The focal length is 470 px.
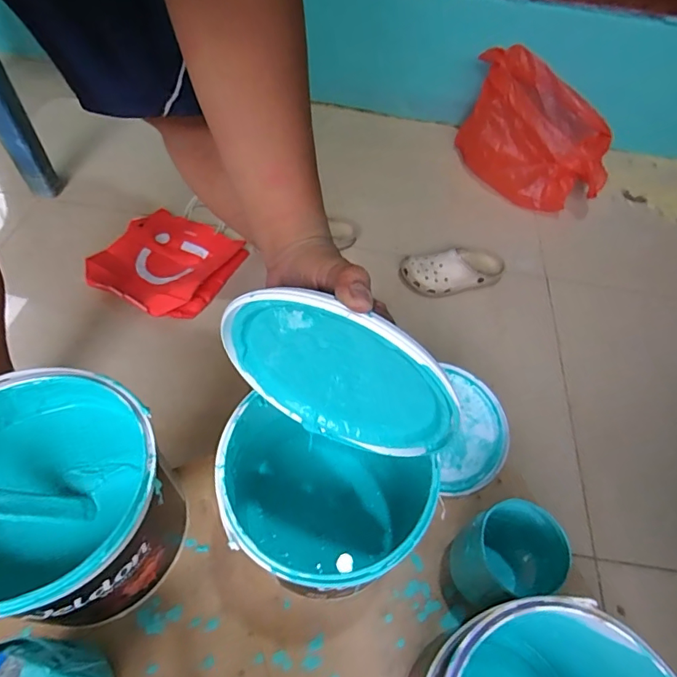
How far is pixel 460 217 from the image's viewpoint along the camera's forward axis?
3.766 ft

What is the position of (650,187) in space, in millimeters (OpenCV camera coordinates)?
(821, -398, 1178)

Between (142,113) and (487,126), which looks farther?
(487,126)

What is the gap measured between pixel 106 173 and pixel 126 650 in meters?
0.99

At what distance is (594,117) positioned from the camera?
1.10 meters

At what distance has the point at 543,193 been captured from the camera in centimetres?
107.6

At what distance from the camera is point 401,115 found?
1.30 metres

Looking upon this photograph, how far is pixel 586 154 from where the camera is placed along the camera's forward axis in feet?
3.36

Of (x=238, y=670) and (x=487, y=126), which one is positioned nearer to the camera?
(x=238, y=670)

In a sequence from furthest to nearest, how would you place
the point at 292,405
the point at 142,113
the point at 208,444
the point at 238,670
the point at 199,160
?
1. the point at 208,444
2. the point at 199,160
3. the point at 142,113
4. the point at 238,670
5. the point at 292,405

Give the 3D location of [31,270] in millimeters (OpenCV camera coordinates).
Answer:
(-644, -145, 999)

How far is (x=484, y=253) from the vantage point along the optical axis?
3.293ft

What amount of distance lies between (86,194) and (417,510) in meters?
1.00

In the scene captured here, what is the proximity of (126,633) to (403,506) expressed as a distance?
29.4 centimetres

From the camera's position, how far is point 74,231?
1050 mm

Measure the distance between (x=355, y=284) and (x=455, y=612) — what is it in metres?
0.41

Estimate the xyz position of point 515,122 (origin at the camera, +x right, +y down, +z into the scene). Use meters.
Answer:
(0.411, -0.502, 1.045)

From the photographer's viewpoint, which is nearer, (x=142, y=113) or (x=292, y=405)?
(x=292, y=405)

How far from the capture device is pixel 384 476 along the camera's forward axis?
54.6cm

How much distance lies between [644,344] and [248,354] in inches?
39.03

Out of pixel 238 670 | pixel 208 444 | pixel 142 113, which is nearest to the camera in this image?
pixel 238 670

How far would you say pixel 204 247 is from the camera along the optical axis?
3.193 ft

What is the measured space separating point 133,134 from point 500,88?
0.86m
